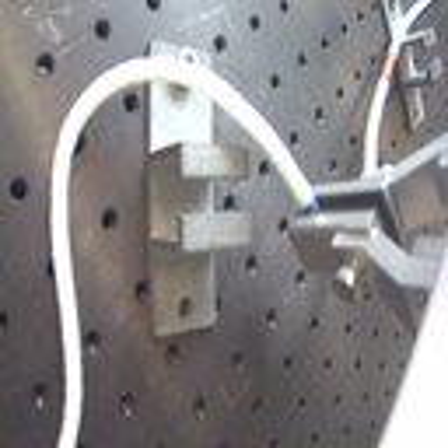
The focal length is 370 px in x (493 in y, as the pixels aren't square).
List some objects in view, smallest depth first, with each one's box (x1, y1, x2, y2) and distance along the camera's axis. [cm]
- metal bracket: [147, 42, 252, 336], 11.8 cm
- metal bracket: [382, 0, 444, 133], 25.4 cm

